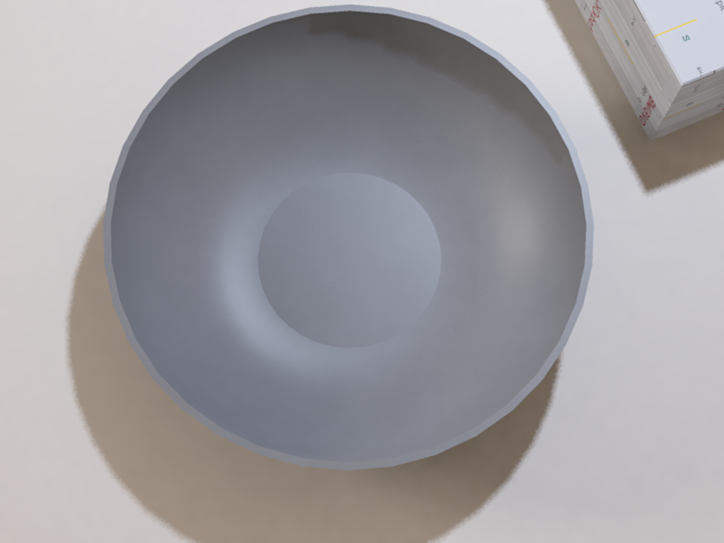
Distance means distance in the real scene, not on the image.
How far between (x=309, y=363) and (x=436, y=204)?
9.1cm

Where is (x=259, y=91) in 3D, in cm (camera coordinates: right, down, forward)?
(-4.5, -7.9, 55.3)

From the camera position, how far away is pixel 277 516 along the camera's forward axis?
52.3 cm

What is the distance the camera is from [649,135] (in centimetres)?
56.9

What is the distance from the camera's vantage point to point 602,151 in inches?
22.46

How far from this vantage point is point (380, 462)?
1.573ft

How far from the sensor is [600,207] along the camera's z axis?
56.3cm

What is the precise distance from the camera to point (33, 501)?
0.53m

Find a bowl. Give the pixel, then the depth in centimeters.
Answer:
[348,237], 55.4 centimeters

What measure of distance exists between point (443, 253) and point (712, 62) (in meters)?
0.14

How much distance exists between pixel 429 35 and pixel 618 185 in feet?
0.36

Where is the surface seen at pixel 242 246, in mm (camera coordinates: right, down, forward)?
(-52, -11, 552)

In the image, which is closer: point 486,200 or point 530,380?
point 530,380

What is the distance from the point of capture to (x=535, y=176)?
21.16 inches

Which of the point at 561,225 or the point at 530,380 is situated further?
the point at 561,225

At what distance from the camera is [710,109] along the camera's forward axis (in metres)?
0.56

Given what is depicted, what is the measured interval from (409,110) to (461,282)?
0.264 ft
